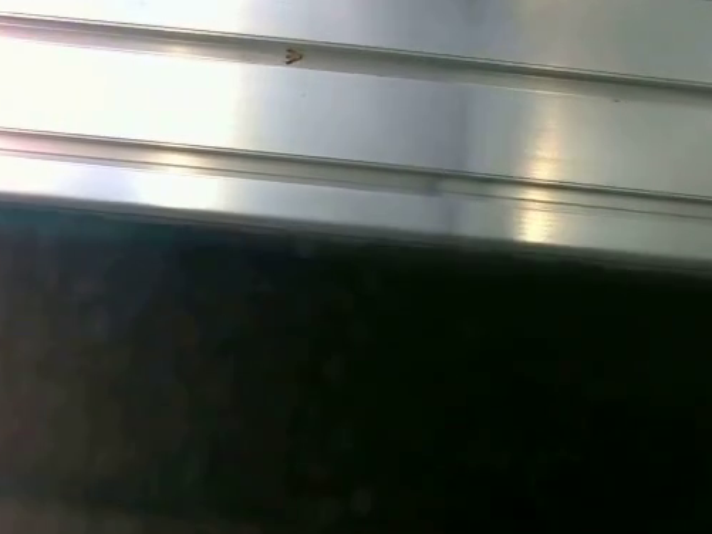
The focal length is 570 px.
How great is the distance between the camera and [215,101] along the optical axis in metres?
0.194

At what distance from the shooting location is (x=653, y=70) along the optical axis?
0.669 feet

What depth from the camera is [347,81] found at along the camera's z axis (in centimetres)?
19.8

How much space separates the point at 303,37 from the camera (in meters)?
0.195

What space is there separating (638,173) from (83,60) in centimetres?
20.0

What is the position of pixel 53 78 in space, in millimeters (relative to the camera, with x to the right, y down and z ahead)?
(-106, -66, 190)

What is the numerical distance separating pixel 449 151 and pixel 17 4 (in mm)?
159

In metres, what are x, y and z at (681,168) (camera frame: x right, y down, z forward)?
(0.115, -0.035, 0.204)

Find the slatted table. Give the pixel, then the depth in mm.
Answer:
(304, 50), 197 mm

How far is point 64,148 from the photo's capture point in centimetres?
19.0

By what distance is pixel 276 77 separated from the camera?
0.196 metres

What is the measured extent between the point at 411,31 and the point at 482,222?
0.071 m

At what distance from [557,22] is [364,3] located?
6.9 cm

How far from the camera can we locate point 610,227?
201 mm

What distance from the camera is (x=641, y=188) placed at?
20.2 cm
